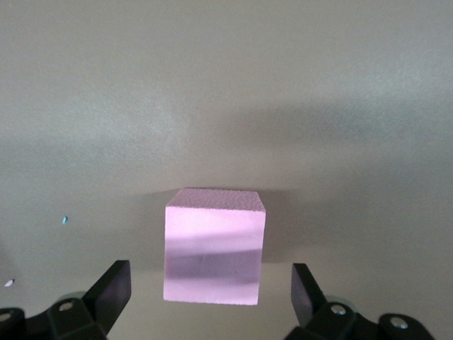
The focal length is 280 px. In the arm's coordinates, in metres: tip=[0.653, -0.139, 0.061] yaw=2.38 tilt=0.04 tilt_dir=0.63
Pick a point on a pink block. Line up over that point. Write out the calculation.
Pink block: pixel (214, 227)
Where the gripper would land: (212, 272)
Error right in the image ~ 0.003 m
Error up in the image ~ 0.029 m
Image right, in the arm's axes = (cos(yaw), sin(yaw)) = (cos(2.38), sin(2.38)) = (-0.724, 0.690)
Image up, in the arm's axes = (-sin(yaw), cos(yaw)) = (-0.690, -0.724)
Move = error right * image right + error up * image up = 0.003 * (-0.724, 0.690) + 0.029 * (-0.690, -0.724) = (-0.022, -0.019) m
Goal = tip + move = (0.653, -0.139) + (-0.022, -0.019) = (0.631, -0.158) m
Length of the move = sqrt((-0.022)**2 + (-0.019)**2) = 0.029 m
Lined up already (within 0.02 m)? 0.029 >= 0.02, so no
